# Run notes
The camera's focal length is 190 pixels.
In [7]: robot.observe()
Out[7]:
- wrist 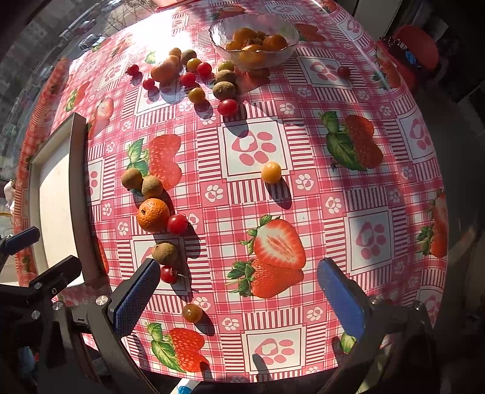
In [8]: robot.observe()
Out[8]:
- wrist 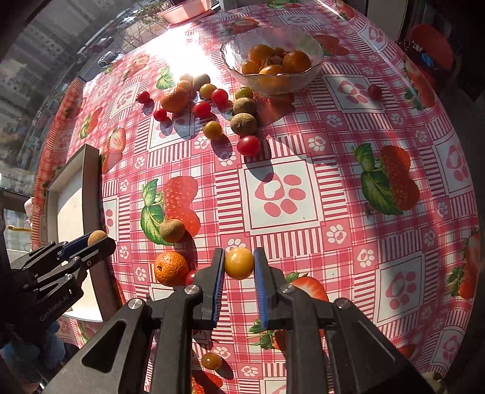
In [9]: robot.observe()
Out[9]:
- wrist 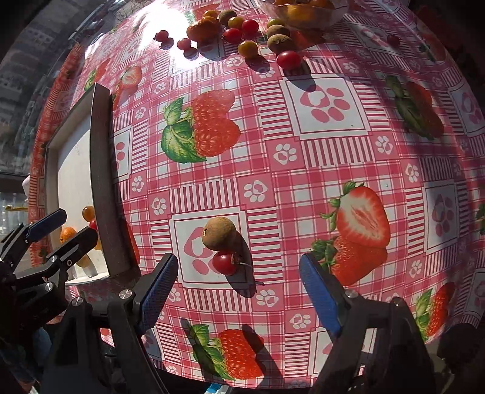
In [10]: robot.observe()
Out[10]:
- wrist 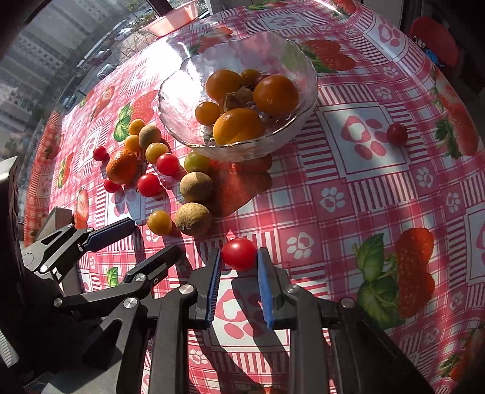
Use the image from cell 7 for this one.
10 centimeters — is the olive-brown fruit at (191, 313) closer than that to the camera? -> no
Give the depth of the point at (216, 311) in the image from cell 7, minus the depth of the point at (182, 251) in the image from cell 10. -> 3.7 centimeters
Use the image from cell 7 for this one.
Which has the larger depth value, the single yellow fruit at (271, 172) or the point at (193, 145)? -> the point at (193, 145)
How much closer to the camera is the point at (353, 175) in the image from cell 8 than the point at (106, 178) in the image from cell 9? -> 2.7 centimeters
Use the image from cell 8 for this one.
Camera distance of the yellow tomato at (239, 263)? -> 11.3 centimeters
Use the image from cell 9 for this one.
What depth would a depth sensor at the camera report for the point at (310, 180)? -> 14.5 centimeters
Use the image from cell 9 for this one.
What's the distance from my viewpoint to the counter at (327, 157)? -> 14.1 centimeters
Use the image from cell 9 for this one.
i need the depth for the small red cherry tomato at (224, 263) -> 14.1 centimeters
